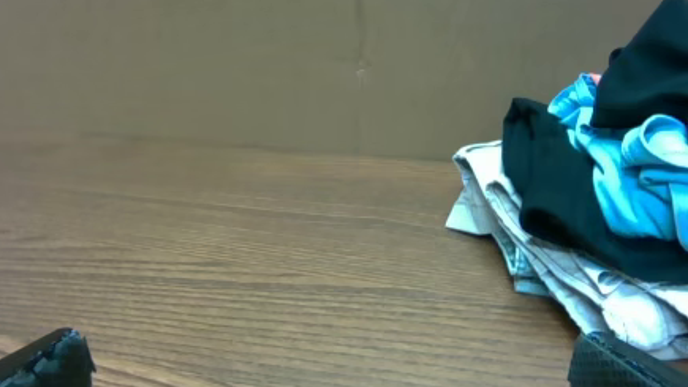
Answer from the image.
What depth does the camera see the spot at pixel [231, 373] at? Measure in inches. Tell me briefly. Somewhere near 13.3 inches.
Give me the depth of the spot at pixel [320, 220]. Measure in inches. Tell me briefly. Looks like 20.1 inches.
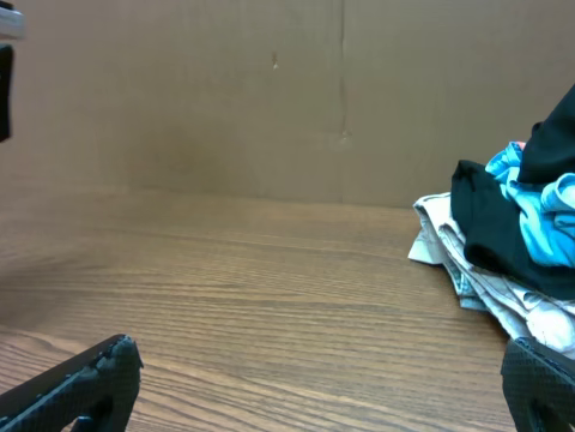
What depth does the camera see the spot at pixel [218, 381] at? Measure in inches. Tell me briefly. Somewhere near 13.0 inches.
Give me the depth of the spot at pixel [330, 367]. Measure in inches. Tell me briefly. Looks like 13.1 inches.
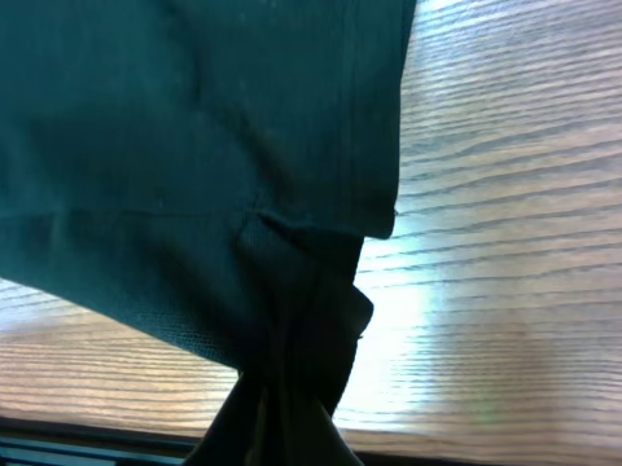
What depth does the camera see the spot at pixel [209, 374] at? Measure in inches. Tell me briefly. Somewhere near 11.2 inches.
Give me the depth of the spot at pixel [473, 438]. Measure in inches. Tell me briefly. Looks like 10.3 inches.
